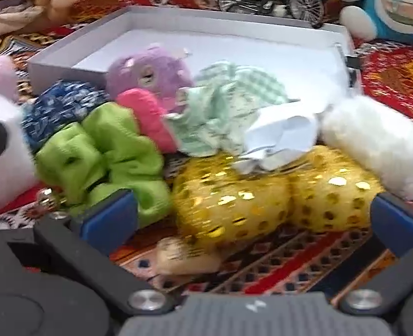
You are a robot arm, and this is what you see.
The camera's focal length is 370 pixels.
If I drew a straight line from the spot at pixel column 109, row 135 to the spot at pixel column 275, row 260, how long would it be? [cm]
Roughly 10.9 cm in a straight line.
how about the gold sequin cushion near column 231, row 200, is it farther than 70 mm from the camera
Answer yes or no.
yes
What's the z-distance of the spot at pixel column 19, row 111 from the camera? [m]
Roughly 0.201 m.
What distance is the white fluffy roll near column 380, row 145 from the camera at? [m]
I'd estimate 0.176 m.
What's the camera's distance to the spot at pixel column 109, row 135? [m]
0.195 m from the camera.
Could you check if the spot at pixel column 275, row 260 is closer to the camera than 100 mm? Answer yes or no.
no
